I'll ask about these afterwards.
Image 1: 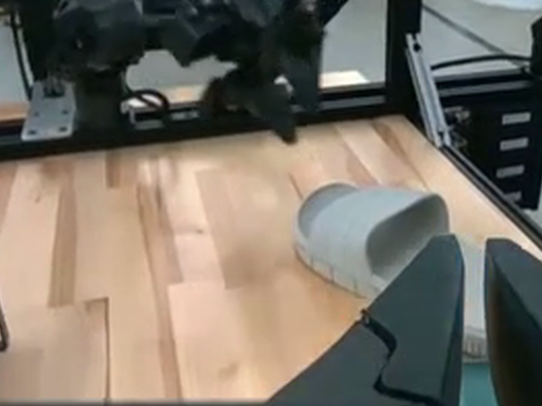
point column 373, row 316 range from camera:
3 inches
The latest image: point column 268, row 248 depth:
23 inches
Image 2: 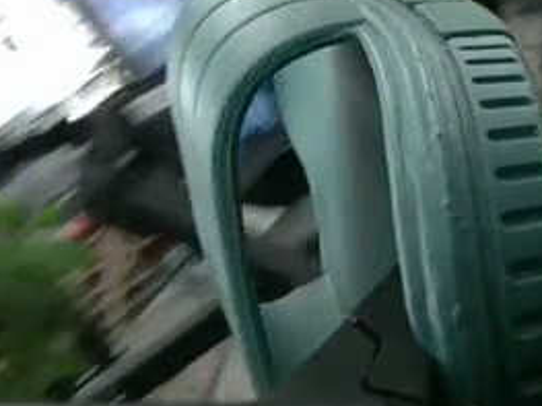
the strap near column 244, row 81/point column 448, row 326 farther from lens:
The strap near column 244, row 81
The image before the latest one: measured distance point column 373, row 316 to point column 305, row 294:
18 inches
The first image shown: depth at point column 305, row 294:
21 inches
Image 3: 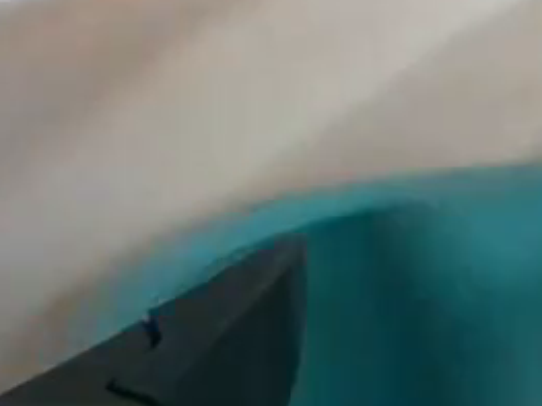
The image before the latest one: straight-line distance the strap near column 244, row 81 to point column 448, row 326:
2 inches
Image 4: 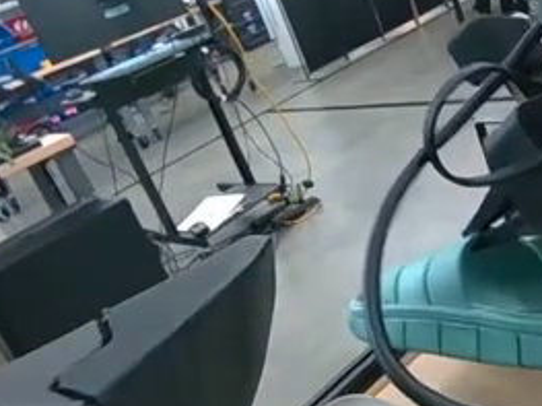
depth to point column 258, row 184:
144 inches
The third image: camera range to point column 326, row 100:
6 inches
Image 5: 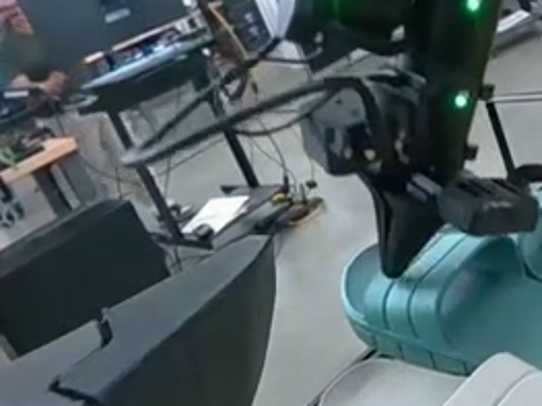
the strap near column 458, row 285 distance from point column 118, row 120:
119 inches
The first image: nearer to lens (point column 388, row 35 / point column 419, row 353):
Point column 419, row 353
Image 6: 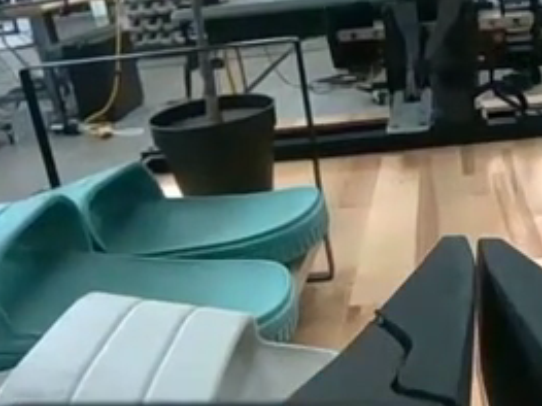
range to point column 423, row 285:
3 inches
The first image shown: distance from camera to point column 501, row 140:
33 inches
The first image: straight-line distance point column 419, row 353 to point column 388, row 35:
31 inches
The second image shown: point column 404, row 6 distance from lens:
4 inches
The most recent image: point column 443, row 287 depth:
3 inches
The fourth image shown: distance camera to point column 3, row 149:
117 inches
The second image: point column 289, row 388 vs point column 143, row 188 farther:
Point column 143, row 188
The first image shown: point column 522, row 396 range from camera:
3 inches
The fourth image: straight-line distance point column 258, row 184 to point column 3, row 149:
48 inches
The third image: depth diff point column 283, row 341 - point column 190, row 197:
-2 inches
